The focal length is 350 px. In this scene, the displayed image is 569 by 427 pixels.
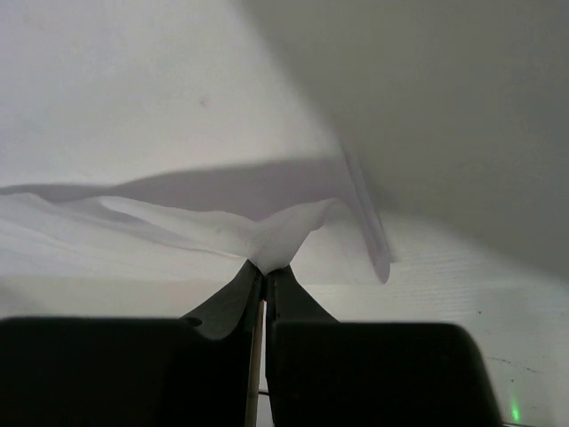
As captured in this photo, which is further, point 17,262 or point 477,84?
point 17,262

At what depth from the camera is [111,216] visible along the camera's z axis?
0.814 feet

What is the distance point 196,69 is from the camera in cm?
14.1

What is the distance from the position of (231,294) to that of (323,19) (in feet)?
0.30

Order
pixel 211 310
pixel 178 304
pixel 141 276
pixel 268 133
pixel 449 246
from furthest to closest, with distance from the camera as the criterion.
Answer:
pixel 178 304 → pixel 141 276 → pixel 449 246 → pixel 268 133 → pixel 211 310

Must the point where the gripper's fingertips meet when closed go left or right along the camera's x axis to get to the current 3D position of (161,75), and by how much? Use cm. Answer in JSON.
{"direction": "left", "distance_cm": 4.6}

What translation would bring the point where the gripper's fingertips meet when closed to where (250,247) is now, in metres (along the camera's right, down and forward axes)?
(-0.016, 0.002, 0.078)

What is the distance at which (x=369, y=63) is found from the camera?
0.12m

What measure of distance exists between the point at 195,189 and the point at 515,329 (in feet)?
0.70

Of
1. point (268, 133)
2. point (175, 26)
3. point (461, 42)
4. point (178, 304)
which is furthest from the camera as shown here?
point (178, 304)

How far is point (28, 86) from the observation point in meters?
0.17

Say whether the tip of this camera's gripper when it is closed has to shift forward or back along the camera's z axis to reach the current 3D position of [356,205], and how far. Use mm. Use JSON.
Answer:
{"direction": "forward", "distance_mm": 23}

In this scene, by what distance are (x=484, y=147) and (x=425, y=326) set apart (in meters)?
0.12

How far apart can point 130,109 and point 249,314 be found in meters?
0.13

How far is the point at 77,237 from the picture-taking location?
0.29 metres

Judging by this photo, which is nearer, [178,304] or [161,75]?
[161,75]

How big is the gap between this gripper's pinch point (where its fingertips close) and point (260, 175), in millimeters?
47

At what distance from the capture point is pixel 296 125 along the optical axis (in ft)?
0.48

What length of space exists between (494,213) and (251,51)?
0.407ft

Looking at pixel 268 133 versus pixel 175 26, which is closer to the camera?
pixel 175 26

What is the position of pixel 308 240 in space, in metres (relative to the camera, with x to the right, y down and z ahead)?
(0.014, 0.013, 0.205)

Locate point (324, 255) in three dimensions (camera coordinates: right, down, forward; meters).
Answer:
(0.024, 0.022, 0.212)

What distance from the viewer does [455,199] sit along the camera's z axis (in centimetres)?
15.3

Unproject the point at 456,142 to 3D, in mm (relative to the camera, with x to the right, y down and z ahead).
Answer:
(66, -29, 133)

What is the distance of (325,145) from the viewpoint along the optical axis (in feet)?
0.50

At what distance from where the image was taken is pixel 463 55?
0.362 ft

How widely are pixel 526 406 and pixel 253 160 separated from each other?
0.32 m
